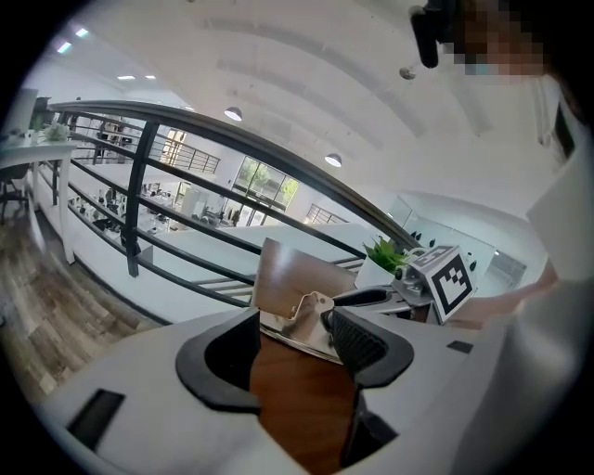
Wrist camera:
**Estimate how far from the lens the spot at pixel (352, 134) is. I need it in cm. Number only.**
355.6

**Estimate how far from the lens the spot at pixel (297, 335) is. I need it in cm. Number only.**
15.7

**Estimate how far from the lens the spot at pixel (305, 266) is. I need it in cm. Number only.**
38.0

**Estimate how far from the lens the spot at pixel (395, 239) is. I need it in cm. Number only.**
71.7

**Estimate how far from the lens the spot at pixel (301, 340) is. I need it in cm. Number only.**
15.1

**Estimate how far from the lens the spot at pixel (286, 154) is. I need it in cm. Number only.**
47.1

